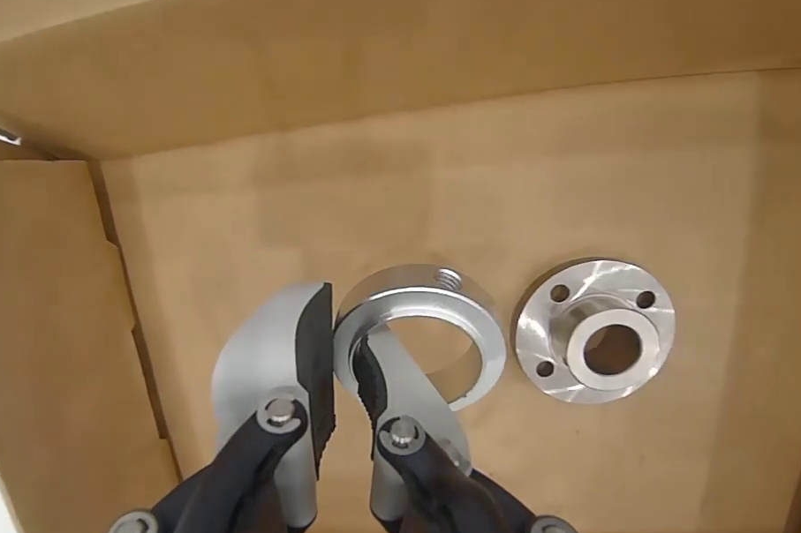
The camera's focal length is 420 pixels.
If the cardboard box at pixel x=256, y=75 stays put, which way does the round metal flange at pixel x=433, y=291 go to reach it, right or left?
left
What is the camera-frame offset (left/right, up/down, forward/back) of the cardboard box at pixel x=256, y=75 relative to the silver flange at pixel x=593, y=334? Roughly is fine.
11 cm left, then 8 cm up, then 2 cm back
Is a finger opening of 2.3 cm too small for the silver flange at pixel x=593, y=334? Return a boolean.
true
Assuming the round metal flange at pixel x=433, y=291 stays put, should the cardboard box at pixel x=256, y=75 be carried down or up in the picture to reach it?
down
